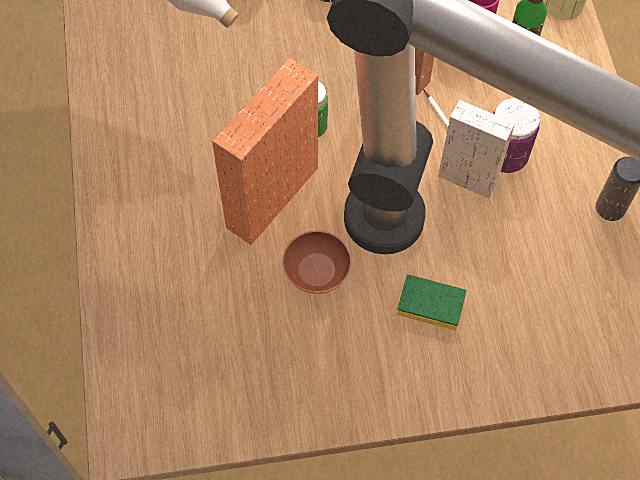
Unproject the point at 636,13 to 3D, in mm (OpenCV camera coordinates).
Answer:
(929, -665, 3126)

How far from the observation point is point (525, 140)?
178.6 cm

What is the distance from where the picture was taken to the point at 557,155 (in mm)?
1897

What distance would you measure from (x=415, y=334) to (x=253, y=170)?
0.384 metres

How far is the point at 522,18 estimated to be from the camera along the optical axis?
1895mm

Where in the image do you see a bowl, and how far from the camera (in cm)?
(317, 261), 179.6 cm

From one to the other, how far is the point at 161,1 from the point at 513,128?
756 millimetres

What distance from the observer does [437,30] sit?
1.292 m

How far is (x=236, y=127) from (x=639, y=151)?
59.0cm

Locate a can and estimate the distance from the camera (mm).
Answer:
[619, 189], 1743 mm

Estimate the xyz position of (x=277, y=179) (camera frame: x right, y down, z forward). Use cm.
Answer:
(-6.9, -9.9, 173.9)

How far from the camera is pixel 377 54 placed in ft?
4.400

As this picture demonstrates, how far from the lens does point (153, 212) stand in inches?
72.47

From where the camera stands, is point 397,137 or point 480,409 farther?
point 480,409

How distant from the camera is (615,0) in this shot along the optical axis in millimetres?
3147

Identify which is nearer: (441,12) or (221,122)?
(441,12)

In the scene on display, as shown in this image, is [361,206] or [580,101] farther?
[361,206]

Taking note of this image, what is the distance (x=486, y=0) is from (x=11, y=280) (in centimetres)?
142.5

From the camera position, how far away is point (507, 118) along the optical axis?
178.4 centimetres
